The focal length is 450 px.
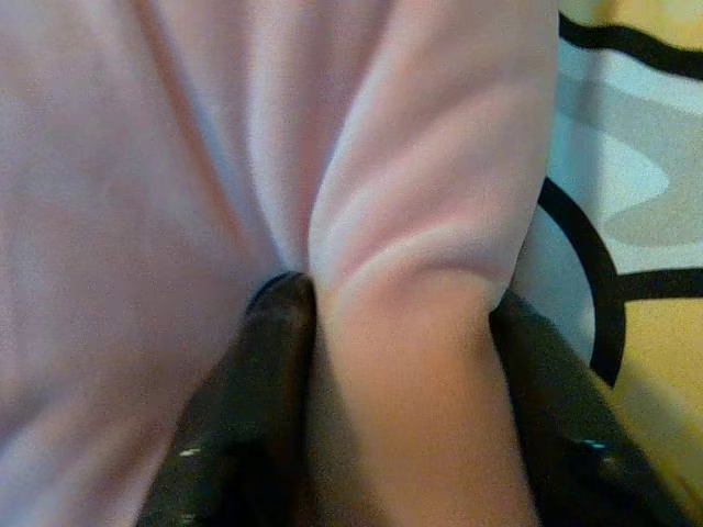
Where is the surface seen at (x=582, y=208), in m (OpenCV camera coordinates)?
(0.057, -0.013, 0.110)

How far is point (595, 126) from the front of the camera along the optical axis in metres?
0.113

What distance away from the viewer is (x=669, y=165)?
10.7 centimetres

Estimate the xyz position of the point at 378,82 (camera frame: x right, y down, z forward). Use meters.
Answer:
(0.005, -0.033, 0.082)

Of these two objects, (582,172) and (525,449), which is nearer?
(525,449)

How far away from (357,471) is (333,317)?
2.6 centimetres

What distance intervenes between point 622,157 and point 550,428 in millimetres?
79

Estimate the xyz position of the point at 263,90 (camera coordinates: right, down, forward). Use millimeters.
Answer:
(-16, -33, 85)

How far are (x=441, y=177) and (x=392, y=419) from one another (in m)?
0.043

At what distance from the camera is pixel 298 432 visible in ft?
0.229

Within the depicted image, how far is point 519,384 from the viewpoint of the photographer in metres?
0.072

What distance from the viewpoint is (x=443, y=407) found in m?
0.072

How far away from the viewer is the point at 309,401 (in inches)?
2.99

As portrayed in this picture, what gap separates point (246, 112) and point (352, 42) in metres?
0.024

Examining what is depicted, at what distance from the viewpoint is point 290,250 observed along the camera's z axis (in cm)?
9.5

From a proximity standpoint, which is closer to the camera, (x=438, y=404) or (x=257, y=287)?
(x=438, y=404)

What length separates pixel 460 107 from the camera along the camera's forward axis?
0.275 feet

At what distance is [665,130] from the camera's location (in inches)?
4.26

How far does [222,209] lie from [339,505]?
60 mm

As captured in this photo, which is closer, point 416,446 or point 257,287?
point 416,446

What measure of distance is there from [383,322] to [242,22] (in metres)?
0.060
